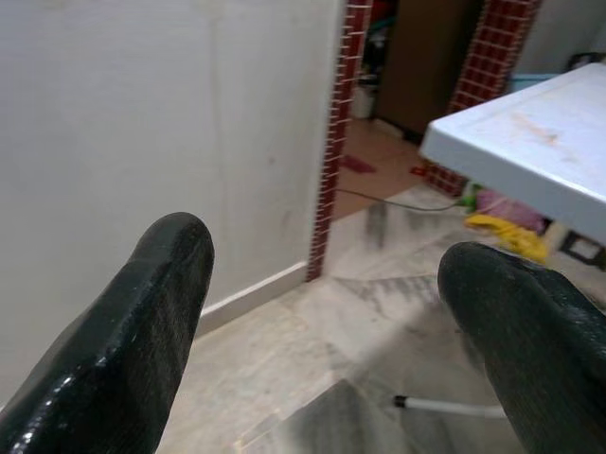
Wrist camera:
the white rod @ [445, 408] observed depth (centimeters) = 89
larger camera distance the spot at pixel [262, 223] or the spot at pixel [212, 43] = spot at pixel [262, 223]
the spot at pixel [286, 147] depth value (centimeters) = 91
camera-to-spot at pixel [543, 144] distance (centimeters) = 49
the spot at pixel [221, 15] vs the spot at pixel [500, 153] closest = spot at pixel [500, 153]
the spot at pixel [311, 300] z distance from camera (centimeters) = 118
